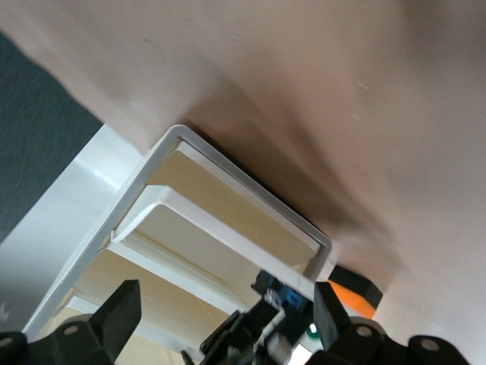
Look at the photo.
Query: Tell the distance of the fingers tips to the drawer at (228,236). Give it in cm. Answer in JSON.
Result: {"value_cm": 11.2}
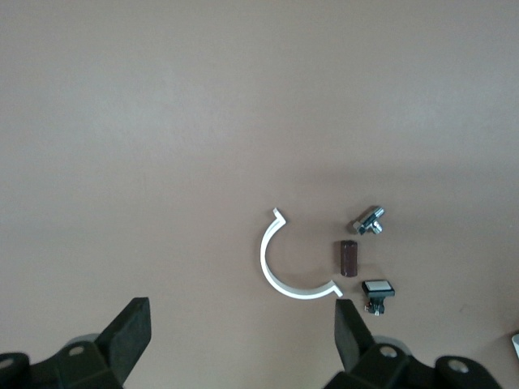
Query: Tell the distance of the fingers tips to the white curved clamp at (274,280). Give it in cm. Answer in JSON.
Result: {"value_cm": 41.9}
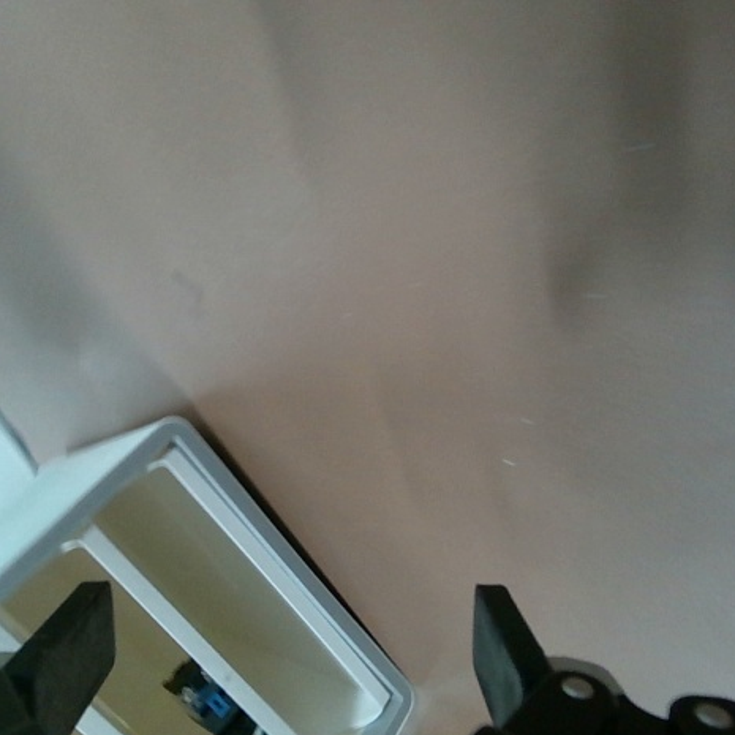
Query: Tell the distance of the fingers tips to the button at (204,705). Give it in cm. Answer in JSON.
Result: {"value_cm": 27.6}
